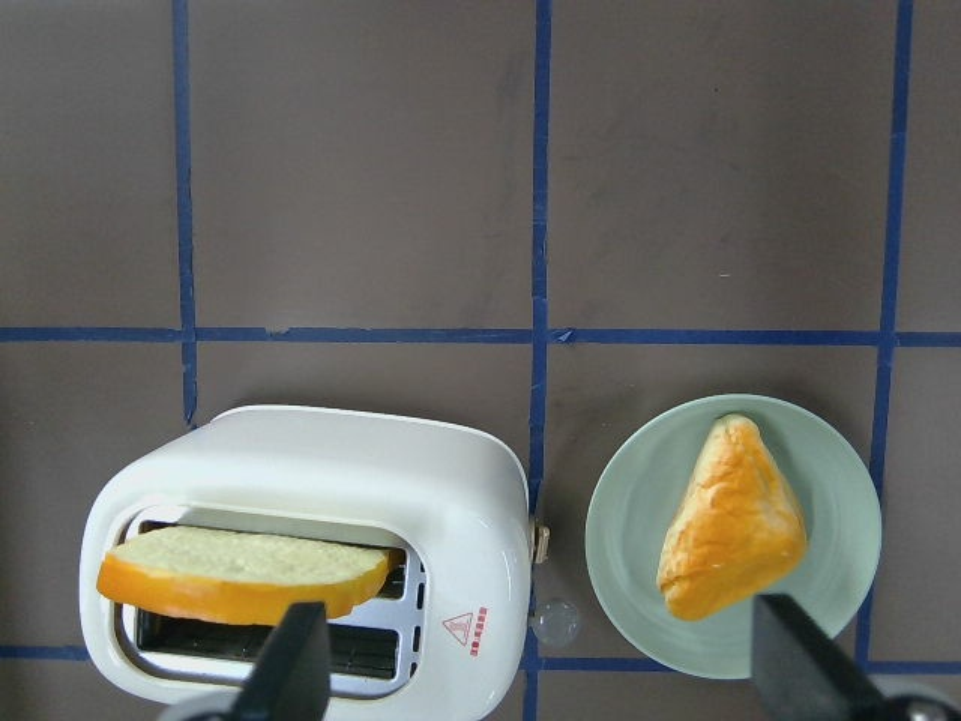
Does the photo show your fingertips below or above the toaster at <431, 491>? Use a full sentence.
In the photo, the fingertips are below the toaster at <431, 491>.
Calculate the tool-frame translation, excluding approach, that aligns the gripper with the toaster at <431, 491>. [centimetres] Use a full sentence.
To line the gripper up with the toaster at <431, 491> in its own frame, it should move 3.8 cm left and 2.1 cm down.
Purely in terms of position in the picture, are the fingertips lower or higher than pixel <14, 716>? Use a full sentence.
The fingertips are higher in the picture.
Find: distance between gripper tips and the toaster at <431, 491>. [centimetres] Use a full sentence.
The toaster at <431, 491> sits 17.8 cm from the gripper's fingertips.
